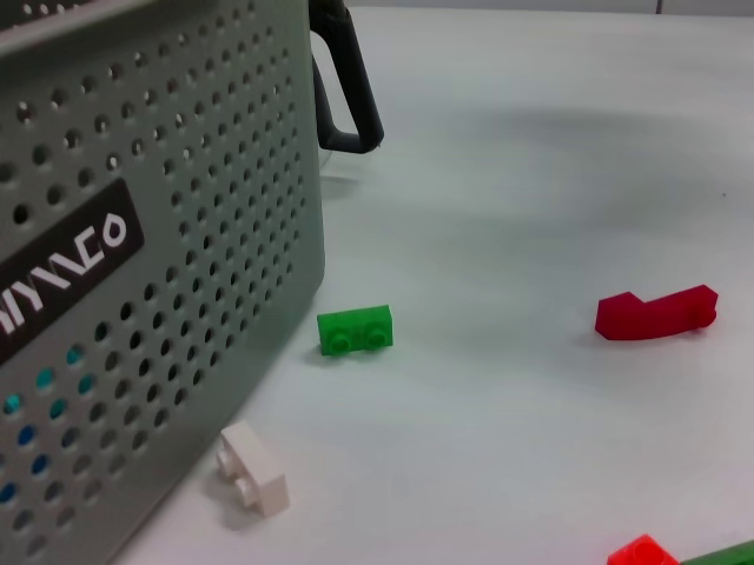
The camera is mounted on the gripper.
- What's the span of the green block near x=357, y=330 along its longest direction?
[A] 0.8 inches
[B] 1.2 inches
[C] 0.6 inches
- B
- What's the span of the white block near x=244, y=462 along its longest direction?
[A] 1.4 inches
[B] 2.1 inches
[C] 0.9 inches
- A
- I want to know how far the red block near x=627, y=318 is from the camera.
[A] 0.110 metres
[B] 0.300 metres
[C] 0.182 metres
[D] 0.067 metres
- B
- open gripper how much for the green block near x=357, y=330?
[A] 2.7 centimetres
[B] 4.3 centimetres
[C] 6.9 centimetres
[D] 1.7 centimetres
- D
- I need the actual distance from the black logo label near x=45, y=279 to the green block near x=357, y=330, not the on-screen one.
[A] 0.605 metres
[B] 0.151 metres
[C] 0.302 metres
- B
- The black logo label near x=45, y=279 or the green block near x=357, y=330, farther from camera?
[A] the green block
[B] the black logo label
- A
